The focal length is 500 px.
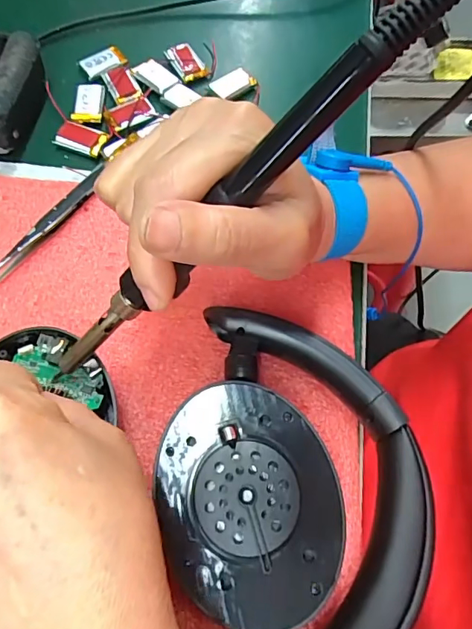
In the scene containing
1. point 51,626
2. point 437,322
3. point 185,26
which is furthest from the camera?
point 437,322

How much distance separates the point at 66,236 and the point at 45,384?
0.295 feet

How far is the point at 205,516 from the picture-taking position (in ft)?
0.655

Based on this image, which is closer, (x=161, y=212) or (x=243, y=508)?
(x=161, y=212)

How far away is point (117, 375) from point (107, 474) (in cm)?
9.6

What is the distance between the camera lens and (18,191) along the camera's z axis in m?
0.286

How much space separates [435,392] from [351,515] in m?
0.118

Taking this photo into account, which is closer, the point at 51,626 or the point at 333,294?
the point at 51,626

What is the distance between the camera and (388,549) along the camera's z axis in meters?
0.205

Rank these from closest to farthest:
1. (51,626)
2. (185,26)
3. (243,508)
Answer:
(51,626), (243,508), (185,26)

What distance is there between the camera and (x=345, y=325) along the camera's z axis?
26.5cm

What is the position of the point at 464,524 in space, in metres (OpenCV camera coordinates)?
(0.105, 0.096, 0.241)

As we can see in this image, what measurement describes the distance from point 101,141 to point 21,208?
0.221ft

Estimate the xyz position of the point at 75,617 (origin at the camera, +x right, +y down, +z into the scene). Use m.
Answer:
(-0.041, 0.077, 0.132)

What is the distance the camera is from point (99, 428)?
0.177 metres

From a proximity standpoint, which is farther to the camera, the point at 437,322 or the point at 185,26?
the point at 437,322

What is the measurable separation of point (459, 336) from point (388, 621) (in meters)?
0.173

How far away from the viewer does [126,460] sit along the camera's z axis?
169 mm

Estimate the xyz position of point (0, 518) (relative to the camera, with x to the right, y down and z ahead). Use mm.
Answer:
(-64, 55, 136)

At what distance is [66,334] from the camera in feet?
0.757

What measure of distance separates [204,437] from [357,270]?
0.422ft

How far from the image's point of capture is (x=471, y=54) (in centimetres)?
57.0

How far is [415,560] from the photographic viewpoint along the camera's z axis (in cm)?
19.9
